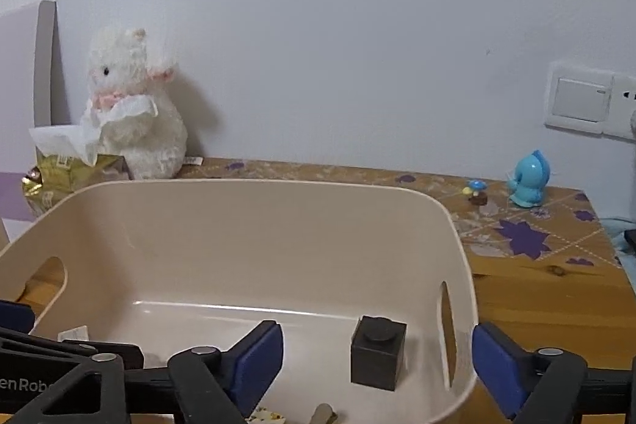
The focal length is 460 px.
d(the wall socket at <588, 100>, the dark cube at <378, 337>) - 44.9 centimetres
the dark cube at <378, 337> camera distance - 28.9 centimetres
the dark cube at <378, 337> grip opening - 3.4 centimetres
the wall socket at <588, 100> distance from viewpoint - 55.0 centimetres
